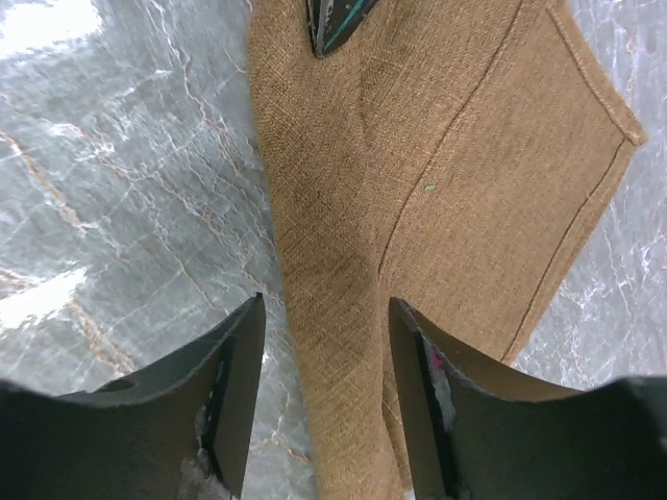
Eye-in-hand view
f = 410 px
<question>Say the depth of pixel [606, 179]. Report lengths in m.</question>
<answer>0.262 m</answer>
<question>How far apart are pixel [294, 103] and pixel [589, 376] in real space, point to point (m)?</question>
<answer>0.316 m</answer>
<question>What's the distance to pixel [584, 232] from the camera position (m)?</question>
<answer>0.266 m</answer>
